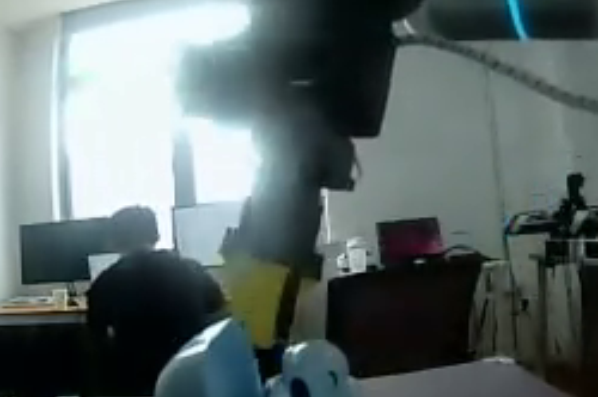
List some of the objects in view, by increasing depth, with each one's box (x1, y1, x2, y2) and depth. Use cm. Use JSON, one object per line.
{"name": "black office chair", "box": [325, 254, 483, 378], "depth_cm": 128.3}
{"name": "computer monitor", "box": [172, 201, 242, 268], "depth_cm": 241.3}
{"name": "computer monitor", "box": [19, 218, 110, 285], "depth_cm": 242.0}
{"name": "computer monitor", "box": [376, 218, 445, 265], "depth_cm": 251.5}

